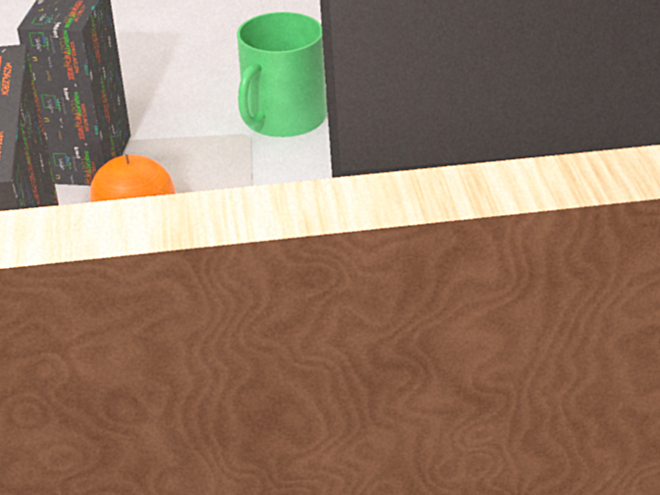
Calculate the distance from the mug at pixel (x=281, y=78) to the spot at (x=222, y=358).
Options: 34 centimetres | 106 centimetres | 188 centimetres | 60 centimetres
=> 106 centimetres
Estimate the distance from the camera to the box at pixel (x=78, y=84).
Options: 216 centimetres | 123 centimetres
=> 123 centimetres
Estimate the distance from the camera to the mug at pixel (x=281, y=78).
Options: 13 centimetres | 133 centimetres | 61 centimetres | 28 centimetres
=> 133 centimetres
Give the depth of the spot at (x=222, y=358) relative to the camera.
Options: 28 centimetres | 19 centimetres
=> 28 centimetres
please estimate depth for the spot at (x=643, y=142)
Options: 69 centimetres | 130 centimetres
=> 130 centimetres
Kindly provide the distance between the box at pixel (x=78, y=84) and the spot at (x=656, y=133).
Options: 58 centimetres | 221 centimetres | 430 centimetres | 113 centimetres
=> 58 centimetres
